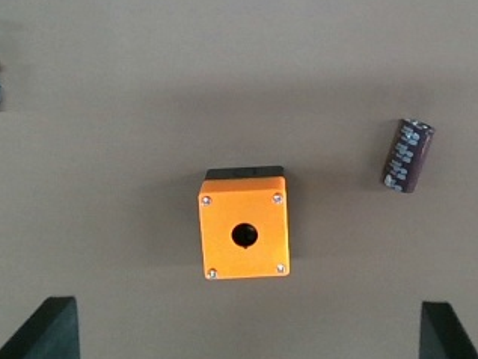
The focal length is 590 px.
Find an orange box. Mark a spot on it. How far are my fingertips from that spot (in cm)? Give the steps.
Where the fingertips would meet: pixel (254, 315), depth ~ 16.4 cm
Orange box: pixel (245, 220), depth ~ 48.5 cm
Forward = object depth - fingertip depth = 48.5 - 16.4 = 32.1 cm
Right of the fingertips ~ -2.9 cm
Down from the fingertips ~ 3.8 cm
Distance = sqrt(forward**2 + right**2 + down**2) = sqrt(32.1**2 + (-2.9)**2 + 3.8**2) = 32.5 cm
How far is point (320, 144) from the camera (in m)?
0.54
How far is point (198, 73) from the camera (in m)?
0.52
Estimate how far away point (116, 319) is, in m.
0.57
